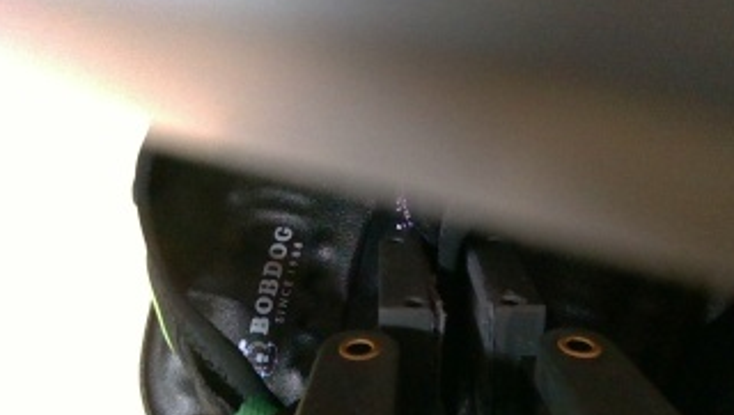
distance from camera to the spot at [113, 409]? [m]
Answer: 0.192m
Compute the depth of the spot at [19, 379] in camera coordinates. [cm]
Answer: 20.3cm
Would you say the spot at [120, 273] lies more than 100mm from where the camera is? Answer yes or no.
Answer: yes
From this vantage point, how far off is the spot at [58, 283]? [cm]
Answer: 20.9cm
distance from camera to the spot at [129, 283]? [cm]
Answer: 20.3cm
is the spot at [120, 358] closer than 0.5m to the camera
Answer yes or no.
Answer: yes
